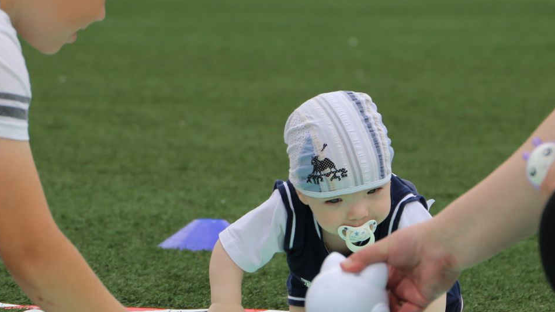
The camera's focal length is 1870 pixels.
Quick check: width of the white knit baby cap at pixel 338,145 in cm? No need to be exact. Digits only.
15
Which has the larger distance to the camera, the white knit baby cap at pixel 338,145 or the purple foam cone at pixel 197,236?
purple foam cone
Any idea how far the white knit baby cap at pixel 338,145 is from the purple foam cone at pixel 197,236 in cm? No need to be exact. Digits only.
75
